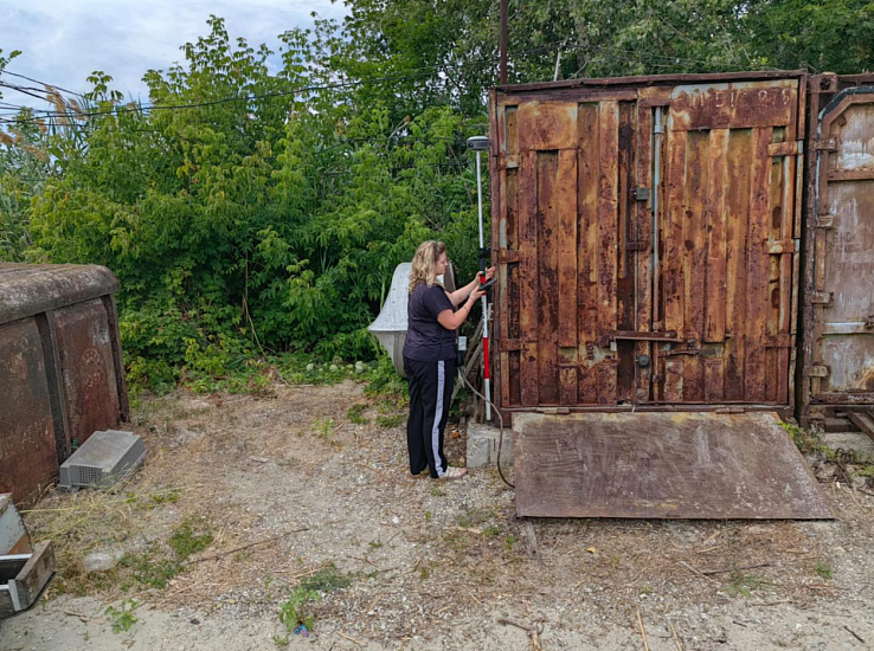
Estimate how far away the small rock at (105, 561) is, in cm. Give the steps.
Edges: (83, 561), (122, 558)
Real span: about 25.2 cm
Apparent span = sqrt((122 - 83)^2 + (561 - 558)^2) = 39 px
Focal length: about 690 px
Depth = focal length * real span / apparent span = 690 * 25.2 / 39 = 445.8 cm
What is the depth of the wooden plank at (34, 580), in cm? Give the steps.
Edges: (53, 549), (12, 602)
Real span: about 31.9 cm
Apparent span = sqrt((53 - 12)^2 + (602 - 549)^2) = 67 px
Depth = focal length * real span / apparent span = 690 * 31.9 / 67 = 328.5 cm
